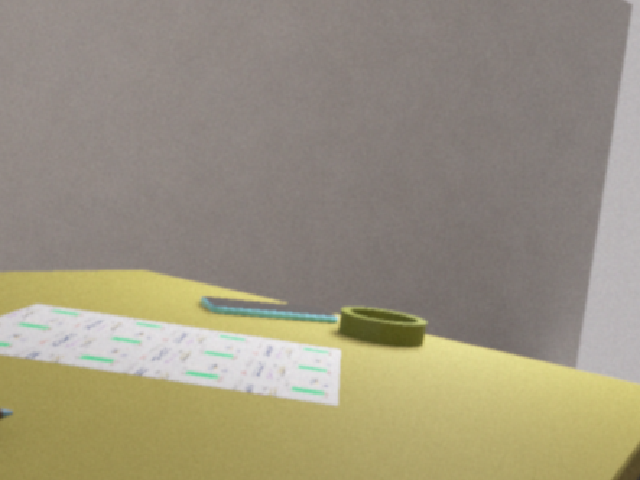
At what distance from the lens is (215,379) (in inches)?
23.91

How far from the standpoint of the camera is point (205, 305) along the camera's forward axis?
3.031 feet

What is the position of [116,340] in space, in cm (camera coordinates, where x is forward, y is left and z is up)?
(69.0, 17.0, -8.4)

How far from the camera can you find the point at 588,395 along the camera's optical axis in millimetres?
751

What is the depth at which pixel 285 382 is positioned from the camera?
0.63 metres

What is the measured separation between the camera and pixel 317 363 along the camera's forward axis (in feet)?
2.35

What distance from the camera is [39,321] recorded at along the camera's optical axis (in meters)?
0.72

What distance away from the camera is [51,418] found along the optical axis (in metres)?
0.47

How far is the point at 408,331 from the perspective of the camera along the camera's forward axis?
33.91 inches

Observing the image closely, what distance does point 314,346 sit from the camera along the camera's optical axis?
0.79 m
